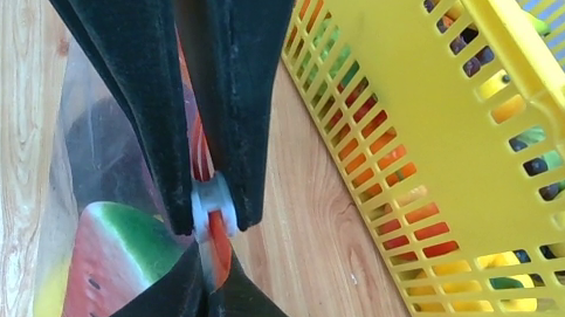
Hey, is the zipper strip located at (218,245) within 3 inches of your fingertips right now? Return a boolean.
True
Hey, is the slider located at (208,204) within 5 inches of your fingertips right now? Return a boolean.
True
